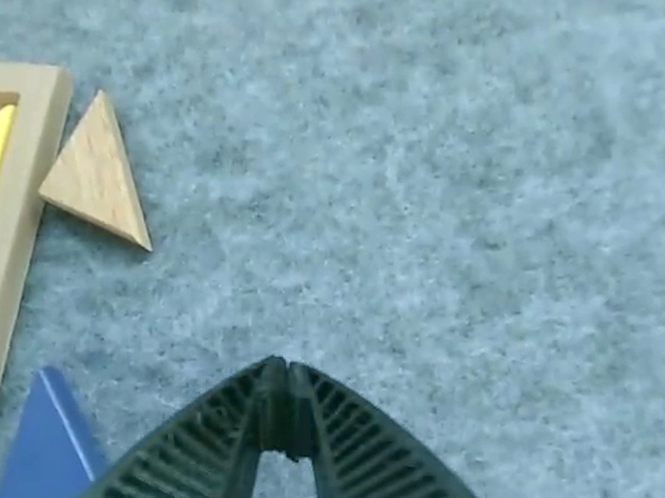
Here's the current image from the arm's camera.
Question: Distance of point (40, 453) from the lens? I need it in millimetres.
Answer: 135

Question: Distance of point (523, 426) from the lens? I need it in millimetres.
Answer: 135

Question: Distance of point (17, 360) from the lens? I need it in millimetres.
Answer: 152

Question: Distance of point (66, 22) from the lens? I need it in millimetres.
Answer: 181

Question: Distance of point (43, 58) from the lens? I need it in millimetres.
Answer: 178

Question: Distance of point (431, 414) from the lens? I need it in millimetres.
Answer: 138

